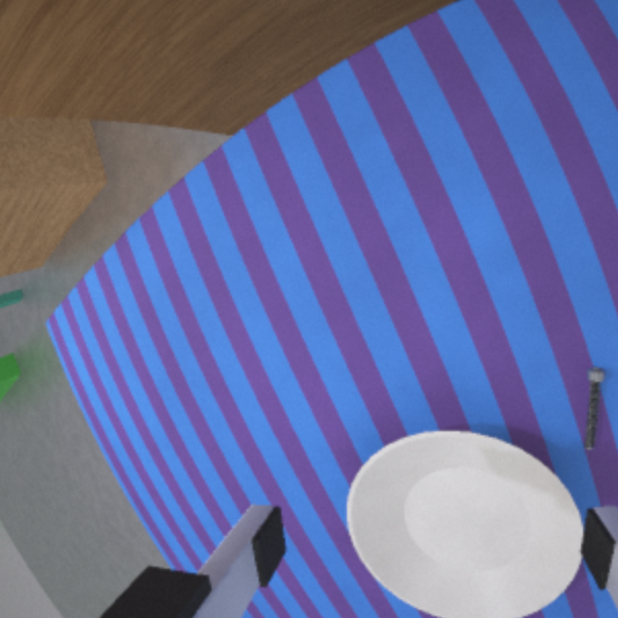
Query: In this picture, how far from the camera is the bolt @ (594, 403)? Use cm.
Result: Depth: 19.2 centimeters.
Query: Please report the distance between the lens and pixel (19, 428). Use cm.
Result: The depth is 231.1 centimeters.
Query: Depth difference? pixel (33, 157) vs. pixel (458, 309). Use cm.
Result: Approximately 101.7 centimeters.
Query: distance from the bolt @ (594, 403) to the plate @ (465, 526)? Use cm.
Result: That's roughly 11.3 centimeters.
